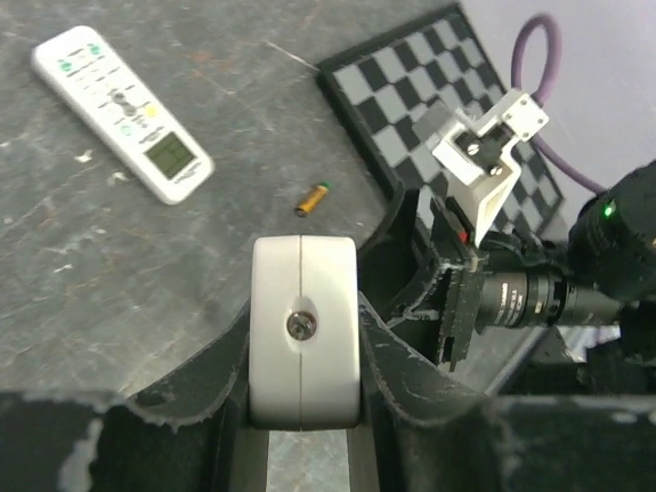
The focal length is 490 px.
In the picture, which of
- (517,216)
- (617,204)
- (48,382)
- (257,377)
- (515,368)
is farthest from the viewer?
(517,216)

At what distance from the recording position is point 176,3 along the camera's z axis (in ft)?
1.31

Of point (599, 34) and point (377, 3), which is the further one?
point (599, 34)

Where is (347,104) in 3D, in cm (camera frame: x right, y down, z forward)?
(1.8, -13.5, 47.0)

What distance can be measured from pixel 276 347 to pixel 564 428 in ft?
0.22

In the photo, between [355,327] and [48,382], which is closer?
[355,327]

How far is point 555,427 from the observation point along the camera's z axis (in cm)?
3.5

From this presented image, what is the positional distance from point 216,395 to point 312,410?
24 millimetres

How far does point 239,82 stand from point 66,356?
257 mm

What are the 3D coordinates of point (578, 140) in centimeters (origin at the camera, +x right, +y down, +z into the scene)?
(36.2, -15.2, 71.6)

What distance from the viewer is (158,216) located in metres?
0.35

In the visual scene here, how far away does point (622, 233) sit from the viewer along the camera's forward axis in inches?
9.62

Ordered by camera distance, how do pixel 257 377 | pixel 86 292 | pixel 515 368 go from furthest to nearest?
pixel 515 368 → pixel 86 292 → pixel 257 377

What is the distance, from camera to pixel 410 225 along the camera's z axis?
329 mm

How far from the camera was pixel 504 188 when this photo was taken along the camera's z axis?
265 mm

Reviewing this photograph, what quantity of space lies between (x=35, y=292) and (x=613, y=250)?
0.32 meters

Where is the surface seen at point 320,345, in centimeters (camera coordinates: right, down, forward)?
(-0.2, 1.9, 9.7)

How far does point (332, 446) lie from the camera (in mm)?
394

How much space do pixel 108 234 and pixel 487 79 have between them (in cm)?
53.4

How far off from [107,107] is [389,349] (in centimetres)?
29.5

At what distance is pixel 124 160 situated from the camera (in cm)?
32.8

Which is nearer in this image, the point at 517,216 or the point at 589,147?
the point at 517,216

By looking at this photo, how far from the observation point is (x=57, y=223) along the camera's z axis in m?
0.30
